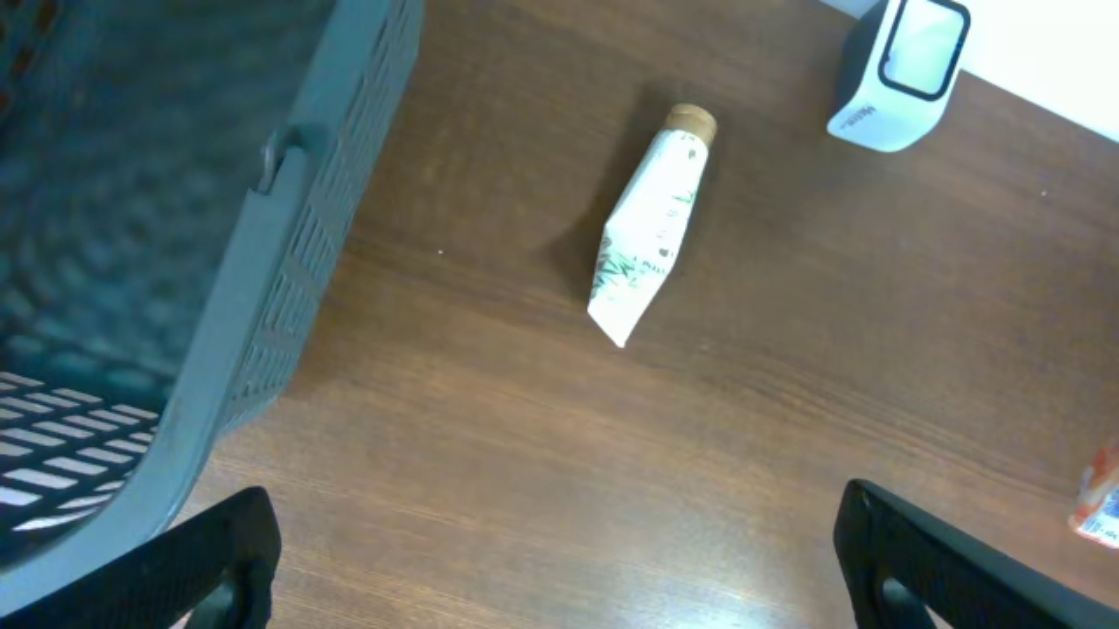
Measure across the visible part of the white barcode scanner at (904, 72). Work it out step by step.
True size ≈ 10.1 cm
Edge pixels: (843, 57), (953, 85)
Size in the image = √((953 − 843)² + (85 − 57)²) = 114 px
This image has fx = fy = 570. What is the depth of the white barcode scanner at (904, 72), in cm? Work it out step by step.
Depth = focal length × true size / size in the image = 570 × 10.1 / 114 = 50.5 cm
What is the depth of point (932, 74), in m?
0.52
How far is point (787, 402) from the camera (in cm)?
52.7
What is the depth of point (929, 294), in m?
0.57
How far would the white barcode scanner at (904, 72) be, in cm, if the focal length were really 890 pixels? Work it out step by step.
Depth = focal length × true size / size in the image = 890 × 10.1 / 114 = 78.9 cm
